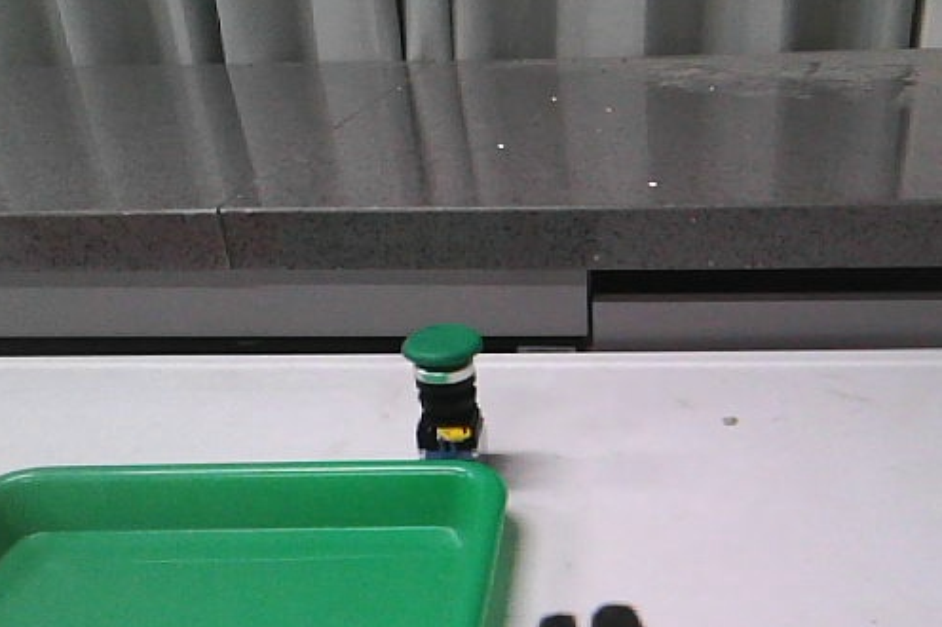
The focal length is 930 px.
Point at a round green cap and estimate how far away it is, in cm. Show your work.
Position in the image: (441, 348)
Opposite edges: (403, 346), (481, 346)
Apparent size = 481 − 403 = 78 px
Physical size ≈ 3.6 cm
Depth = focal length × physical size ÷ apparent size = 930 × 3.6 ÷ 78 = 42.9 cm
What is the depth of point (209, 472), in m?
0.44
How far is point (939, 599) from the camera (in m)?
0.39
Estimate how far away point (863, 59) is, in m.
1.00
